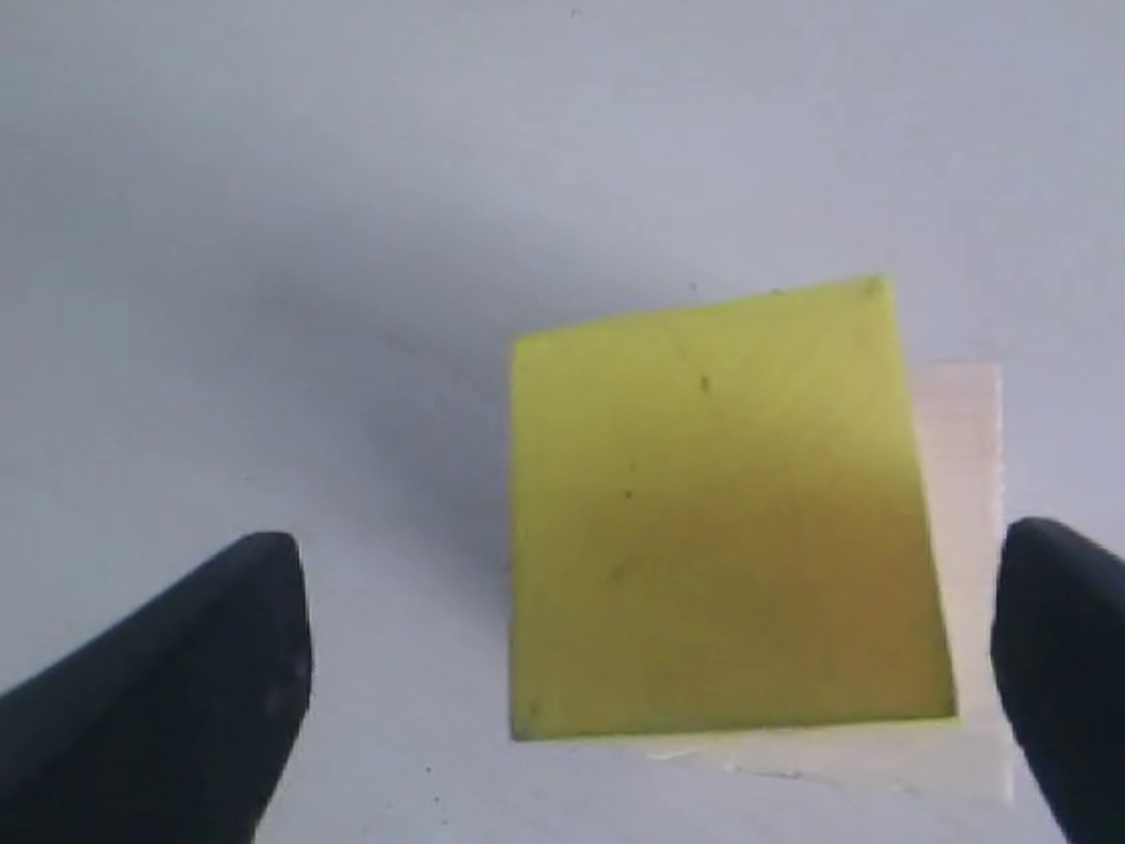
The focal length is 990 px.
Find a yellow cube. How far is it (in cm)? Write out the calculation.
Location: (726, 571)
Endpoints: (705, 307), (734, 728)
Size in pixels = √((734 − 705)² + (728 − 307)²) = 422 px
Real size ≈ 6.2 cm
Depth = focal length × real size ÷ size in pixels = 990 × 6.2 ÷ 422 = 14.5 cm
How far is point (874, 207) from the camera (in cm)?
30.6
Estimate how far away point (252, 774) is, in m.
0.10
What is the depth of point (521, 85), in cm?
36.5
